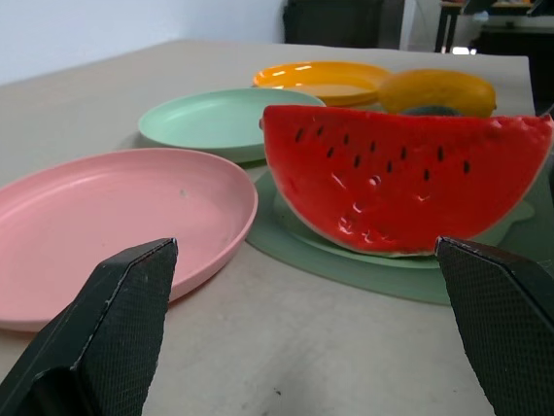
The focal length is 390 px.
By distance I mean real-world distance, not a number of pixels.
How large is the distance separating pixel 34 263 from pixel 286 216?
0.16m

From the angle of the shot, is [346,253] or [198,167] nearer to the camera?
[346,253]

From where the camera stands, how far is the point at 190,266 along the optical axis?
21.7 cm

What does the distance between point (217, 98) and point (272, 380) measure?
1.258 feet

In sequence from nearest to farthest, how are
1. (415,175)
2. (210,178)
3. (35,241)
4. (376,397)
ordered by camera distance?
(376,397)
(415,175)
(35,241)
(210,178)

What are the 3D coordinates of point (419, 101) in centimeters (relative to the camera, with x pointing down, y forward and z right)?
(-10.4, 37.4, 13.8)

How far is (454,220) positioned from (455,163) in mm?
29

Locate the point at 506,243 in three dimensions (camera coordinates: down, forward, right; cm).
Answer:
(2.1, 22.8, 13.8)

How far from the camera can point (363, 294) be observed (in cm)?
20.0

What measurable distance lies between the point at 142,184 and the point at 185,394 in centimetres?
18.7

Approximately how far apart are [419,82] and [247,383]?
33.1cm

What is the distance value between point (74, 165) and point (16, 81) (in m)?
0.49

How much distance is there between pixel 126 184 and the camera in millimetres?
301

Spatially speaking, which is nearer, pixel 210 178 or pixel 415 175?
pixel 415 175

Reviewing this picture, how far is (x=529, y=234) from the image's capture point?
0.770ft

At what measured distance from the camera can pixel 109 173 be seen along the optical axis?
314 millimetres

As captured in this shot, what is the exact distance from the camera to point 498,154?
0.18 meters

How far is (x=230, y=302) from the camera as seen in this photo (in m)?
0.20

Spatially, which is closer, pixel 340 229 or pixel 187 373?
pixel 187 373

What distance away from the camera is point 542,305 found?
6.3 centimetres

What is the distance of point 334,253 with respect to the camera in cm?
22.3

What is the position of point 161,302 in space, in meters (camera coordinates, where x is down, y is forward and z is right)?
(0.023, 0.090, -0.027)

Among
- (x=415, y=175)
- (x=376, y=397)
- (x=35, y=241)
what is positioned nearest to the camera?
(x=376, y=397)
